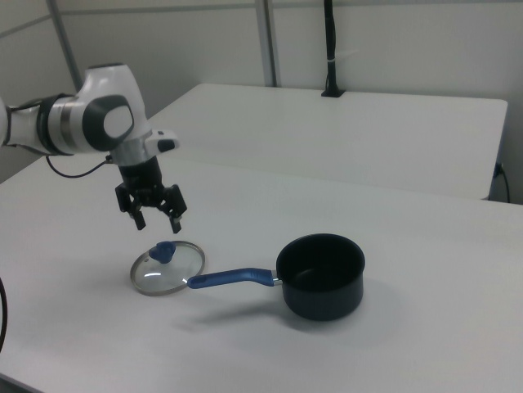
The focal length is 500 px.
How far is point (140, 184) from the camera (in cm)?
95.1
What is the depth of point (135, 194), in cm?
100.1
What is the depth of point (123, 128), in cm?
84.5
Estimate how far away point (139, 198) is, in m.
0.991
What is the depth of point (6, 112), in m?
0.640
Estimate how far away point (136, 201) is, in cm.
99.7
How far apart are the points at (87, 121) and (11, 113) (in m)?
0.117
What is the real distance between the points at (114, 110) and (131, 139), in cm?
9.1
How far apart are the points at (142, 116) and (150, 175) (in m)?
0.113
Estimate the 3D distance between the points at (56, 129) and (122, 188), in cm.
22.9
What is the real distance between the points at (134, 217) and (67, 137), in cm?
27.1
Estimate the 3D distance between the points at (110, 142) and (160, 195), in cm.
18.2
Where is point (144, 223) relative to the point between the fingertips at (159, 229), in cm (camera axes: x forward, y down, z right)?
2.2, -1.1, -3.8
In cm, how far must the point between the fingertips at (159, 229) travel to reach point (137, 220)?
5.1
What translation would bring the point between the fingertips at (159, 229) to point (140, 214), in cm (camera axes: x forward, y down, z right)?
1.1, -3.1, -4.2
